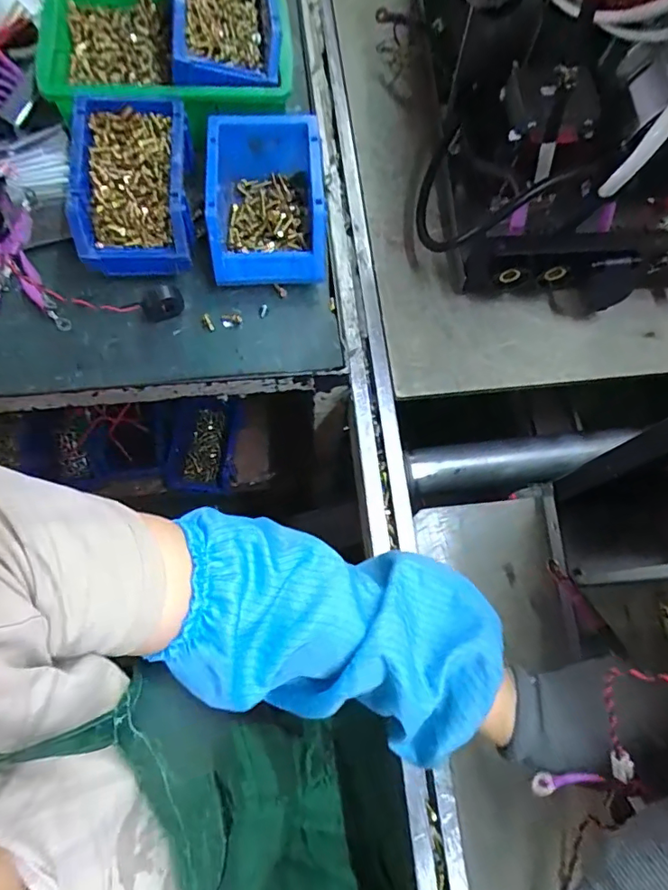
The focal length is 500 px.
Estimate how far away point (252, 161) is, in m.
0.469
